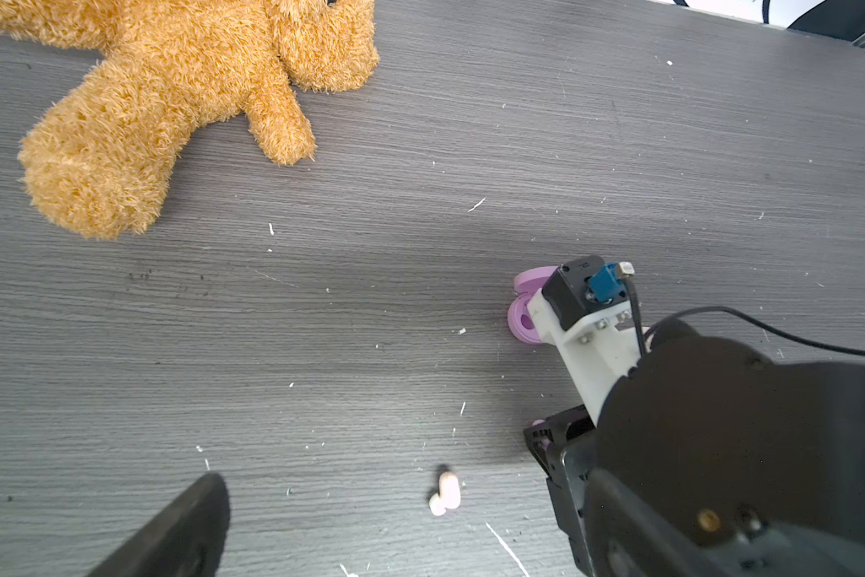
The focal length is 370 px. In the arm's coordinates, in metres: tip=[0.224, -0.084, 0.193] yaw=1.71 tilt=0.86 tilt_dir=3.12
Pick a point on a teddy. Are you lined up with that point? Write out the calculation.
Teddy: at (206, 39)
Where the gripper would land if lowered straight down: (352, 464)
Error right in the image ~ -0.122 m
Error up in the image ~ 0.270 m
Image right, in the arm's axes = (cos(yaw), sin(yaw)) = (cos(1.71), sin(1.71)) = (-0.139, 0.990)
Image up, in the arm's axes = (-sin(yaw), cos(yaw)) = (-0.990, -0.139)
Move = error right * image right + error up * image up = -0.122 * (-0.139, 0.990) + 0.270 * (-0.990, -0.139) = (-0.250, -0.158) m
New position = tip + move = (0.224, -0.084) + (-0.250, -0.158) = (-0.026, -0.242) m
Distance to move = sqrt((-0.250)**2 + (-0.158)**2) = 0.296 m
Lined up (within 0.02 m)? 0.296 >= 0.02, so no
